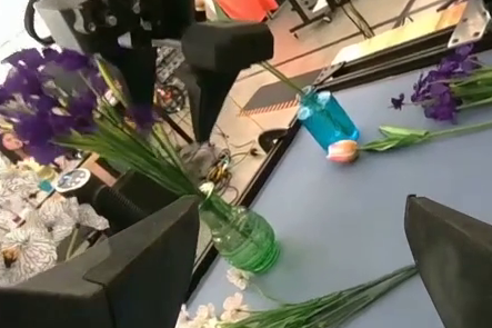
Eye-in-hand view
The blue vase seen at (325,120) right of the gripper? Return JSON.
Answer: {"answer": true}
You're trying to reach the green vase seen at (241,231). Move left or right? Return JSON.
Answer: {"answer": "left"}
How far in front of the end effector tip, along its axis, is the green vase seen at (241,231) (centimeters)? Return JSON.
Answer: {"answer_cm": 29.4}
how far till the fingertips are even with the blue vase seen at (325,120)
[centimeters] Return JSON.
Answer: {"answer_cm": 42.9}
